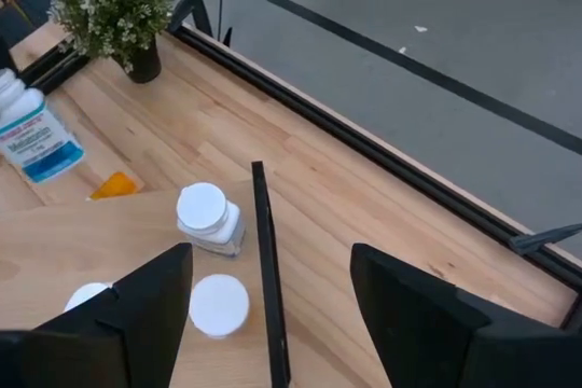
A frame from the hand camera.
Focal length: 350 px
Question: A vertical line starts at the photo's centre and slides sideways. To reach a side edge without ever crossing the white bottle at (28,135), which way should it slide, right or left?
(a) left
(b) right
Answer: b

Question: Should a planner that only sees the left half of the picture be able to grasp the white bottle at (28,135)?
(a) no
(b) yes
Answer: b

